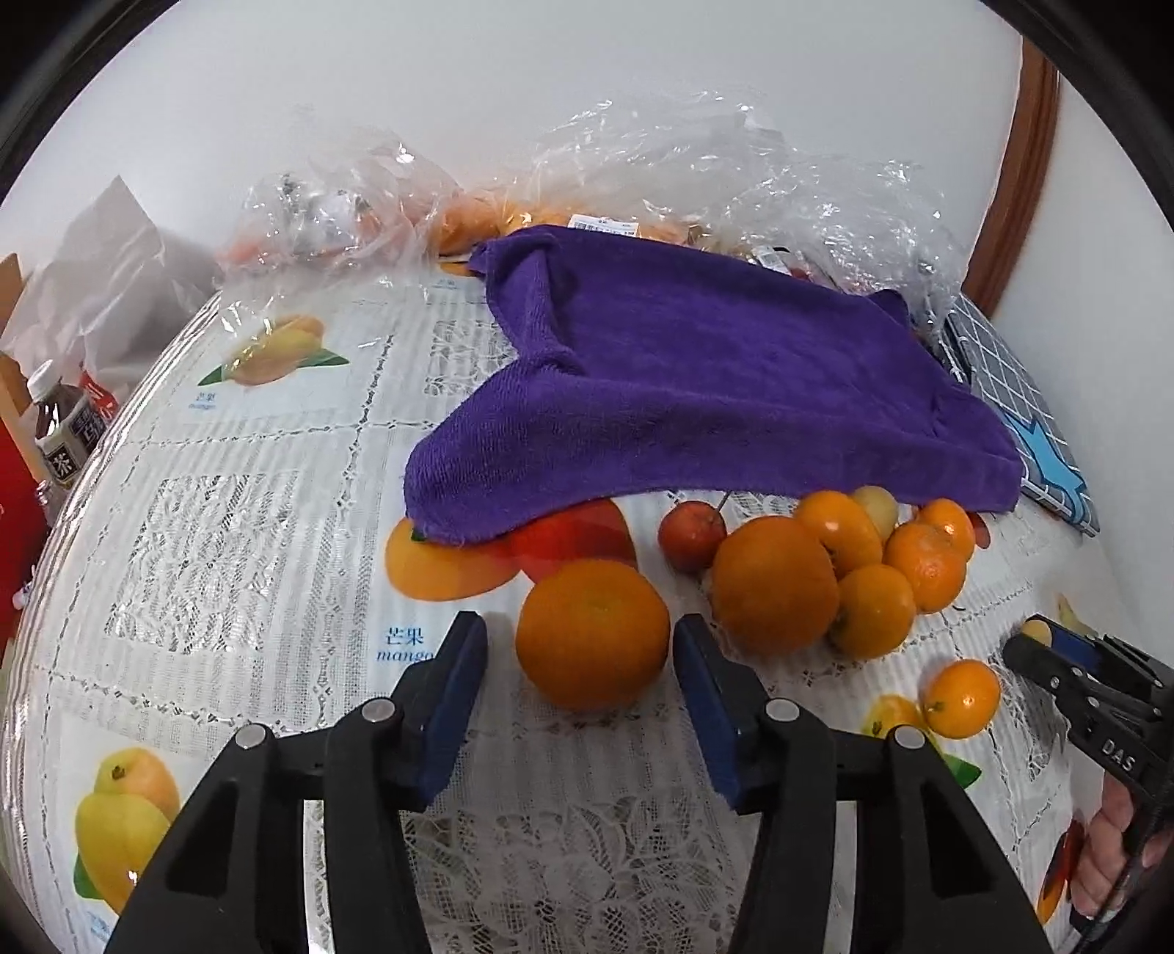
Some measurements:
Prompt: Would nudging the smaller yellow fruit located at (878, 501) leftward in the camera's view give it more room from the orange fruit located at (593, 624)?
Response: no

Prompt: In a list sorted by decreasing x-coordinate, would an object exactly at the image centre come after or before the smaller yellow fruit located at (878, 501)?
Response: after

